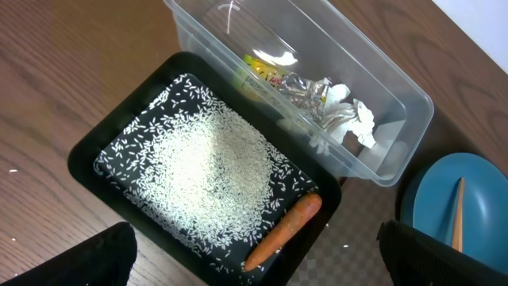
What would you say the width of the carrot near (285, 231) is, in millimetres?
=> 23 millimetres wide.
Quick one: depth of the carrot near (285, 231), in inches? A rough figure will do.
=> Roughly 12 inches from the viewpoint.
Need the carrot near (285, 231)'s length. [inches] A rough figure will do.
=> 5 inches, roughly.
